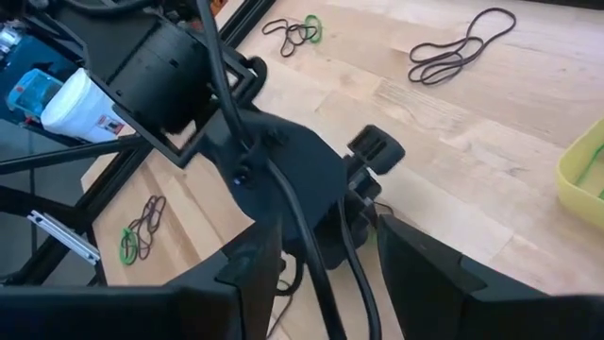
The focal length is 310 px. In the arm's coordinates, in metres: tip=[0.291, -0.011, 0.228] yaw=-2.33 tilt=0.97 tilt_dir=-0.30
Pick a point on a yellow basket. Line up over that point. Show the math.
Yellow basket: pixel (588, 161)
Going straight down, the gripper lands at: (450, 288)
Gap right in the picture: about 0.132 m
Gap up in the picture: about 0.098 m
Picture right, in the arm's axes = (cos(yaw), sin(yaw)) = (cos(-2.33), sin(-2.33)) = (-0.688, -0.725)
Picture up, in the arm's axes = (-sin(yaw), cos(yaw)) = (0.725, -0.688)
Move = gap right * picture right + gap up * picture up = 0.132 * (-0.688, -0.725) + 0.098 * (0.725, -0.688) = (-0.020, -0.163) m
Target = tip + move = (0.291, -0.011) + (-0.020, -0.163) = (0.271, -0.174) m
Distance to move = sqrt((-0.020)^2 + (-0.163)^2) = 0.164 m
Lined up before moving (within 0.02 m)? 0.164 >= 0.02, so no
